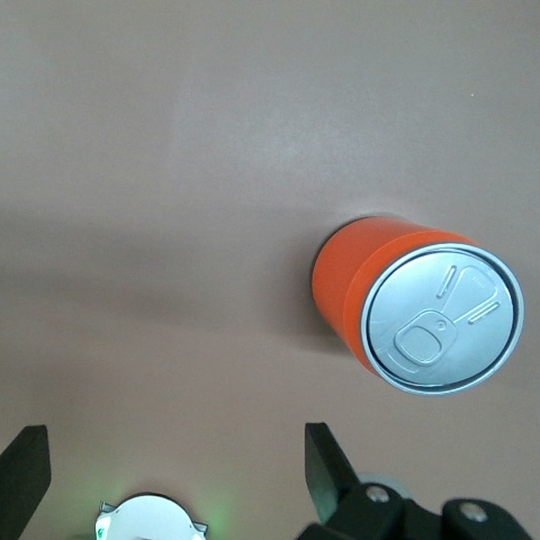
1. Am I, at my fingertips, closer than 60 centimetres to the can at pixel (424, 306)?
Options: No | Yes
Yes
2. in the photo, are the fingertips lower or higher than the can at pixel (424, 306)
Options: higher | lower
lower
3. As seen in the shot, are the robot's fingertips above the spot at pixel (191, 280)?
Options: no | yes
no
